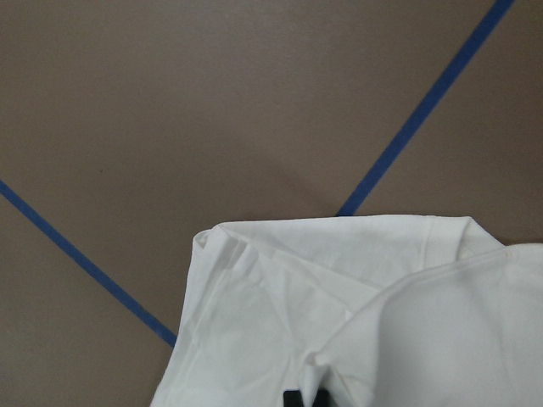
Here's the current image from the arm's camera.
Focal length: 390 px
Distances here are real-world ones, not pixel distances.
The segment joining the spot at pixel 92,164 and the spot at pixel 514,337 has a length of 34.7 cm.
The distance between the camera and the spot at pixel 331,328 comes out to 28.3 cm.
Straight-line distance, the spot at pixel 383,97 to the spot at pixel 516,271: 14.5 cm.
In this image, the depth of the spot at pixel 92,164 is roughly 34.1 cm.
